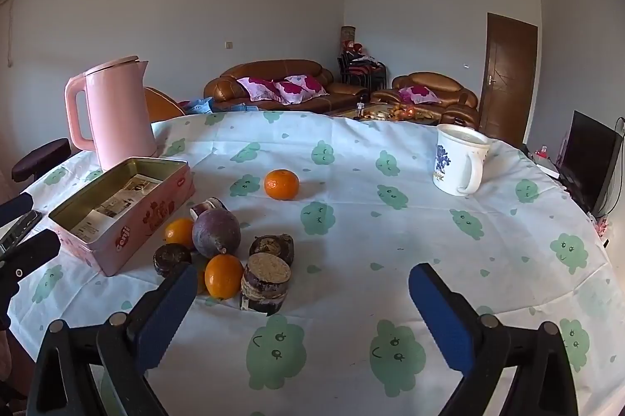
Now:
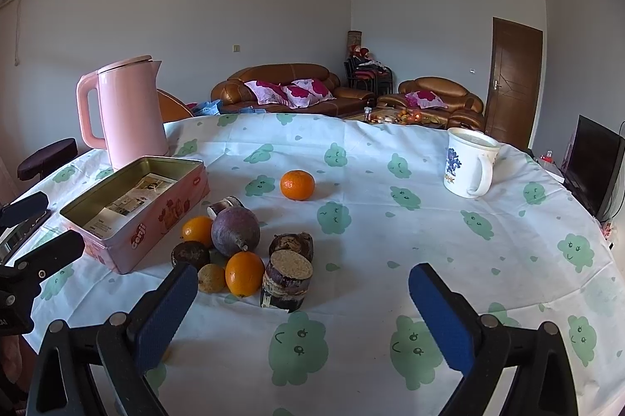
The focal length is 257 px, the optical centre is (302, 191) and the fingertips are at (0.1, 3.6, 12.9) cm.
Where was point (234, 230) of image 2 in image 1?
[213, 232]
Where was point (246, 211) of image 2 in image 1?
[226, 213]
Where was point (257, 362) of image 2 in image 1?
[235, 365]
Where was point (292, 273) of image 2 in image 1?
[268, 277]
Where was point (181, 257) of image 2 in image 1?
[163, 260]
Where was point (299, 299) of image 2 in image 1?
[277, 302]
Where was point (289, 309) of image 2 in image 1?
[267, 312]
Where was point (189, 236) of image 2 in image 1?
[171, 238]
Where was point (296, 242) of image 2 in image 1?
[275, 244]
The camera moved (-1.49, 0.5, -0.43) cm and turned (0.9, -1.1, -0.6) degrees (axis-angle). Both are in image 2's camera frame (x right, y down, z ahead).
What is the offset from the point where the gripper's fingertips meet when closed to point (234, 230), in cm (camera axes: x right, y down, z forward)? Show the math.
Same point in image 1: (213, 232)
Lens distortion: too large to triangulate
Depth: about 23.2 cm
Right of the camera: about -6.4 cm
Down from the camera: about 3.6 cm
Offset = (right, down, depth) - fingertips = (-6.4, 3.6, 23.2) - (0.1, 3.6, 12.9) = (-6.5, 0.0, 10.3) cm
Between the fingers? no
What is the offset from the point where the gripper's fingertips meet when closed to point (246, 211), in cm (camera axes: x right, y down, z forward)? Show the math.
Same point in image 1: (226, 213)
Lens distortion: too large to triangulate
Depth: about 24.8 cm
Right of the camera = (x - centre x) * depth / focal length = (246 - 302) * 24.8 / 257 = -5.4 cm
Down from the camera = (y - centre y) * depth / focal length = (211 - 191) * 24.8 / 257 = 1.9 cm
Offset = (right, down, depth) - fingertips = (-5.4, 1.9, 24.8) - (0.1, 3.6, 12.9) = (-5.5, -1.7, 11.9) cm
Between the fingers? no
